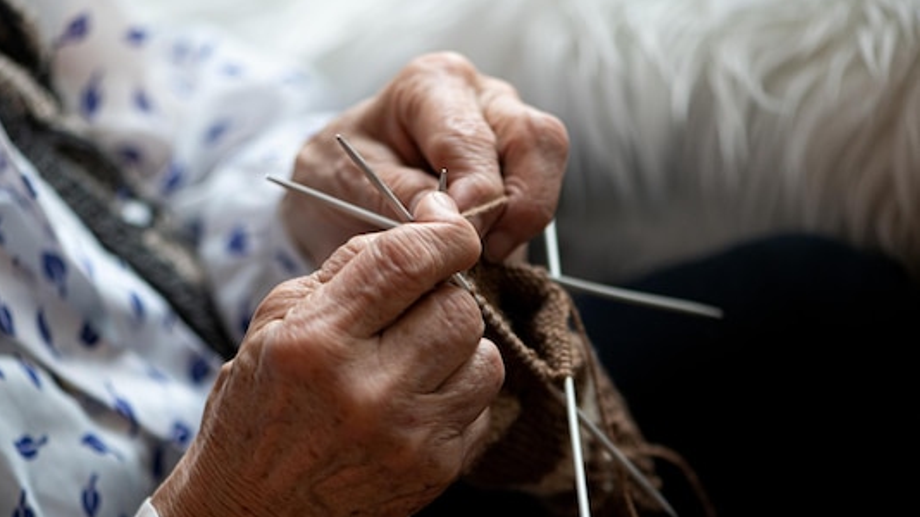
> Depth to the knitting needle at (559, 278), please.
0.631 meters
> Check the length of the knitting needle at (559, 278).
0.185 meters
